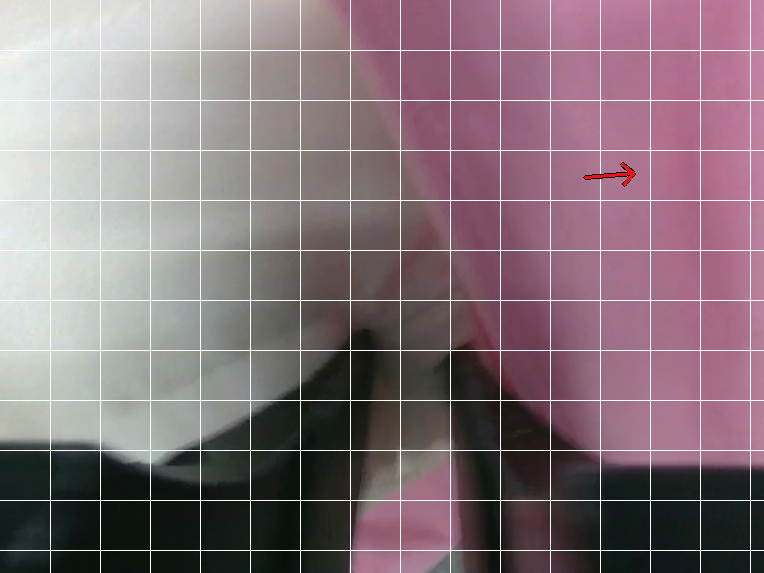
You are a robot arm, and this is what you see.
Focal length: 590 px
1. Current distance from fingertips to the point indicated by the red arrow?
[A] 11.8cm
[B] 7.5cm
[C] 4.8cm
B
